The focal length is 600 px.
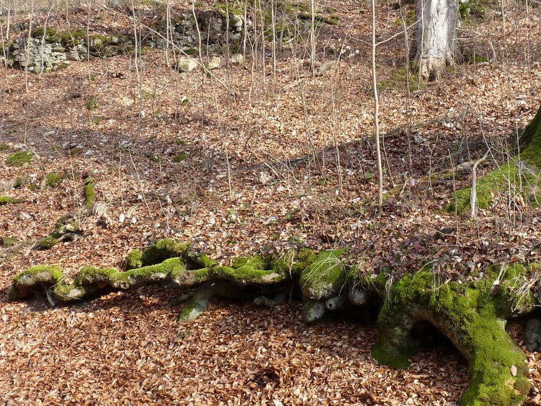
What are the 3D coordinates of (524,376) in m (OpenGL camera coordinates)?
(1.56, -1.06, -3.62)

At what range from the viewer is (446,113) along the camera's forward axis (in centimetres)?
801

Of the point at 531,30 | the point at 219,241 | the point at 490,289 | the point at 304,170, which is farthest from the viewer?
the point at 531,30

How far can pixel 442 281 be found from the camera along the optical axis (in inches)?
161

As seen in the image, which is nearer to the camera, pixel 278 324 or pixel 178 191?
pixel 278 324

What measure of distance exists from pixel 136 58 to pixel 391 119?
605 centimetres

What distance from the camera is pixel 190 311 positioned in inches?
219

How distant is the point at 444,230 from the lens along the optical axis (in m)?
4.51

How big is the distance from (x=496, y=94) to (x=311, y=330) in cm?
518

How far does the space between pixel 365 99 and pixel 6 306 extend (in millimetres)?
5766

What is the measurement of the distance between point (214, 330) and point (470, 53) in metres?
6.96

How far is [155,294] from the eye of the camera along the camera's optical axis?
241 inches

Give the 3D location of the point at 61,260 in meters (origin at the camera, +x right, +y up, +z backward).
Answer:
(-2.34, -0.64, -7.01)

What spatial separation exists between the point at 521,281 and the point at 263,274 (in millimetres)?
2144

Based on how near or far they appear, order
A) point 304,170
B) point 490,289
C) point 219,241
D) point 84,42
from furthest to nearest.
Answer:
point 84,42 → point 304,170 → point 219,241 → point 490,289

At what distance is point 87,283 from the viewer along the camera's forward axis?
20.3ft

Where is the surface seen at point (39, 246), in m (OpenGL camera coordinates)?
(-2.78, -0.51, -7.52)

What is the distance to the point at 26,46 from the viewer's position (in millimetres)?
13842

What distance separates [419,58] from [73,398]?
7094mm

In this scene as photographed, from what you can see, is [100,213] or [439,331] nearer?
[439,331]

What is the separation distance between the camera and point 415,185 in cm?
557

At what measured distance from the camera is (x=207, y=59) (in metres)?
12.6

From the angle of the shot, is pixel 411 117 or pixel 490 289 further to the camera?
pixel 411 117
